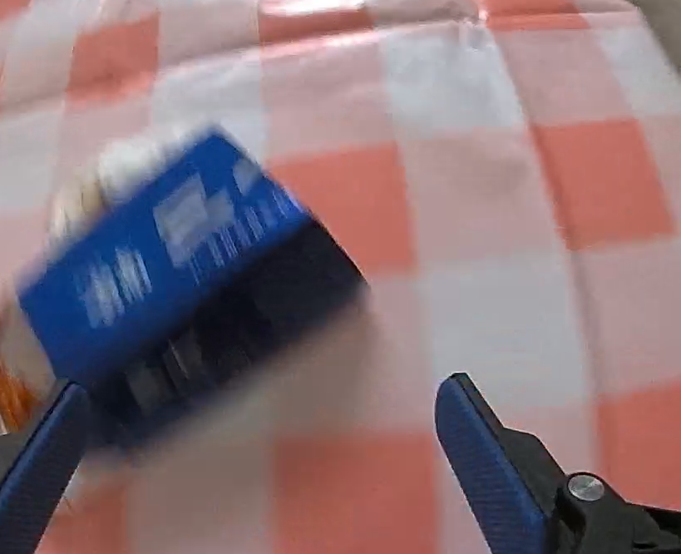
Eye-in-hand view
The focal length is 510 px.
By what amount is the spot at pixel [253, 27] deeper than the checked tablecloth at [440, 234]?
[a] 89 mm
[b] 46 mm
[b] 46 mm
Which is the more faraway one, the spot at pixel [323, 413] or the spot at pixel [17, 182]?
[a] the spot at pixel [323, 413]
[b] the spot at pixel [17, 182]
[b] the spot at pixel [17, 182]
Along the viewing direction, how far away is the blurred blue box at [180, 276]?
[a] 101 mm
[b] 161 mm
[b] 161 mm
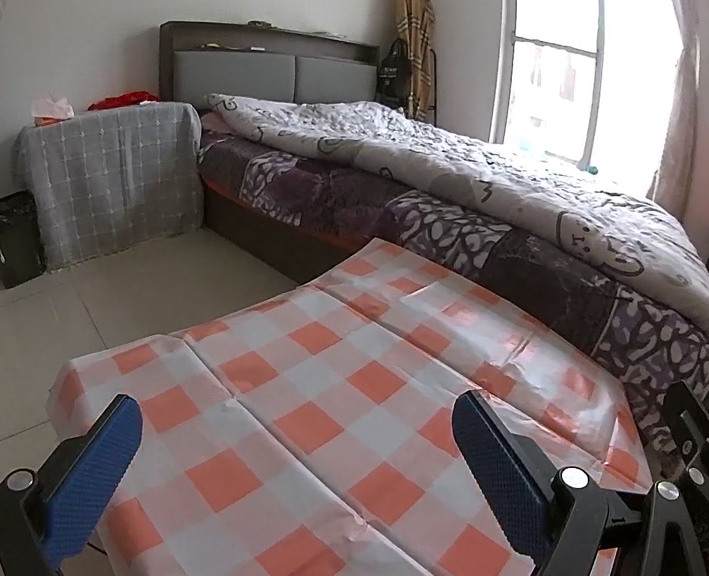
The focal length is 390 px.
Which is the more faraway one, the small black bin at [14, 237] or the cloth-covered bedside stand at [114, 177]?
[a] the cloth-covered bedside stand
[b] the small black bin
[a] the cloth-covered bedside stand
Along the viewing direction, how far away is the spot at pixel [133, 114]?
[a] 1091 mm
[b] 2356 mm
[a] 1091 mm
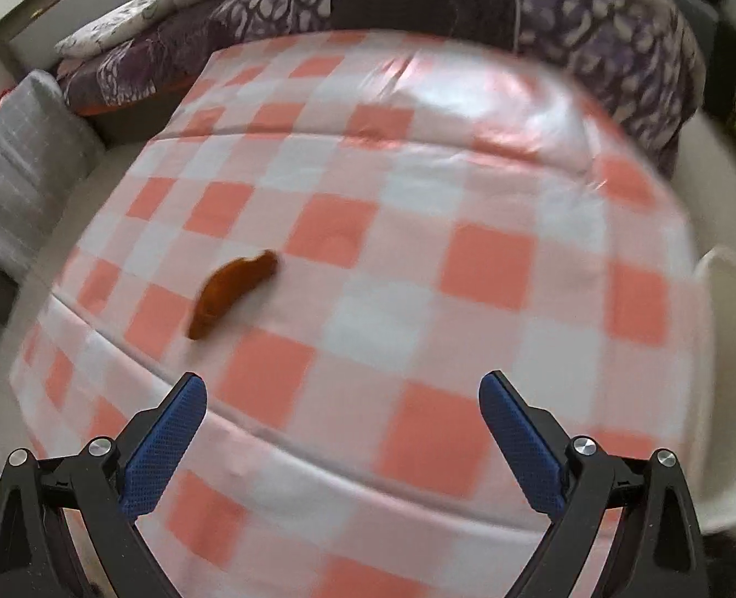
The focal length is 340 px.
Along the viewing direction, how far away is the spot at pixel [632, 267]?
[a] 46 mm
[b] 185 mm
[c] 93 mm
[b] 185 mm
